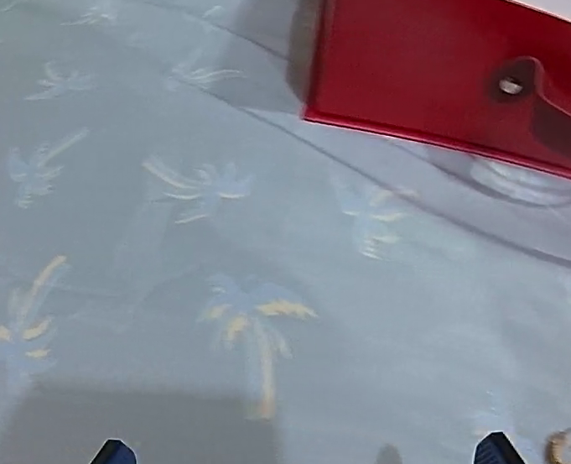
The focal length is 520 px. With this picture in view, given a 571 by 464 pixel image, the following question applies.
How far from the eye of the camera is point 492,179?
0.260 m

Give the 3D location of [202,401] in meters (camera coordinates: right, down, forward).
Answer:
(-0.028, 0.056, 0.163)

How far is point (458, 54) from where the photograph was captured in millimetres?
233

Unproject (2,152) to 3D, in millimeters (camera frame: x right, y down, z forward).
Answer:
(-146, -45, 236)

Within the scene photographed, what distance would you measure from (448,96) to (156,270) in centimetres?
16.9

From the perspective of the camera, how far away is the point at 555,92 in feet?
0.777

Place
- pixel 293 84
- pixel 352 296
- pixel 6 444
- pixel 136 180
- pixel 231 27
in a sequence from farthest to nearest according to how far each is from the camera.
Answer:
pixel 231 27, pixel 293 84, pixel 136 180, pixel 352 296, pixel 6 444

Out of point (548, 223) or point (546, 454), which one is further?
point (548, 223)

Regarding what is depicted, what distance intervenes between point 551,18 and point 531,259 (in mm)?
117

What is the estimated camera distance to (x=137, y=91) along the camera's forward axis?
276mm

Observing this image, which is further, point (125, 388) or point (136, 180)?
point (136, 180)

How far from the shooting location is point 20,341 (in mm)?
169

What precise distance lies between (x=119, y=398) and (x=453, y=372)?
121 millimetres

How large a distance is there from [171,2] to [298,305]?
27.6 cm

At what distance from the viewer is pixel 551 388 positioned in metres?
0.178

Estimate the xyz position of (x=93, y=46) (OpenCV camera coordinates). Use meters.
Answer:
(-0.125, -0.125, 0.309)

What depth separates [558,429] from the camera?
167mm

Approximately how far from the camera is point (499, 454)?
9.5cm

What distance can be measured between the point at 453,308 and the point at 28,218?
0.185 metres

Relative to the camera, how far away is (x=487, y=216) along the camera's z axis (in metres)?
0.239

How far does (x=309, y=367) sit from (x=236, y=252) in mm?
57

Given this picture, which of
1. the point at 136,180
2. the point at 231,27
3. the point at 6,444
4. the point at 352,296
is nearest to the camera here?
the point at 6,444

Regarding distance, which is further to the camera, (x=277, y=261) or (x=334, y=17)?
(x=334, y=17)
